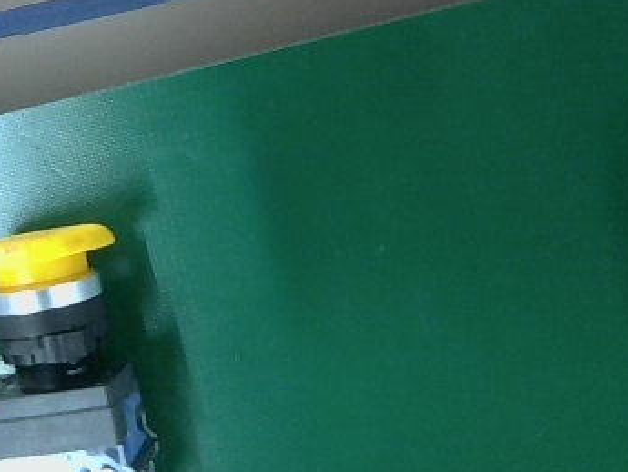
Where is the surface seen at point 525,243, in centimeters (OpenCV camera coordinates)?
(5.5, 0.2, 22.8)

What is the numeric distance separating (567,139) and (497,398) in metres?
0.070

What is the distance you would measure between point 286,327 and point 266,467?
0.125 feet

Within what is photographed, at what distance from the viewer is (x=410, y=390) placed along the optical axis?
0.752ft

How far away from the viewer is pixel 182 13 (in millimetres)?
296

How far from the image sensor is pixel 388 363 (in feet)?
0.752

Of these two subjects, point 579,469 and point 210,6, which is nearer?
point 579,469

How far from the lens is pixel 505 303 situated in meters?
0.228

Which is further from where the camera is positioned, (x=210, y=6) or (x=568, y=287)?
(x=210, y=6)

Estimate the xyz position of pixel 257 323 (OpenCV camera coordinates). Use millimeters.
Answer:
(-15, 24, 230)

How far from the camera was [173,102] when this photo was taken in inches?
8.99

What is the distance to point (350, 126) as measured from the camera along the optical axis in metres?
0.228

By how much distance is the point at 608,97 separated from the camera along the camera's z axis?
22.7 cm

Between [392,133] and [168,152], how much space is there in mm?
61

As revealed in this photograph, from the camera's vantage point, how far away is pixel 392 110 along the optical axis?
228 millimetres

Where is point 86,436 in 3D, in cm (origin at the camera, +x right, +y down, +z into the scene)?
(-5.6, 5.0, 20.7)

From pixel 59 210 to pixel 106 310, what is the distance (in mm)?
31

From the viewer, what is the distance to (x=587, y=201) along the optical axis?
0.747 ft

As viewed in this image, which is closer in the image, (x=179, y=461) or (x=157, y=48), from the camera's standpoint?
(x=179, y=461)

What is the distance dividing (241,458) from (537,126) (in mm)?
119

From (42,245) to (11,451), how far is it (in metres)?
0.052
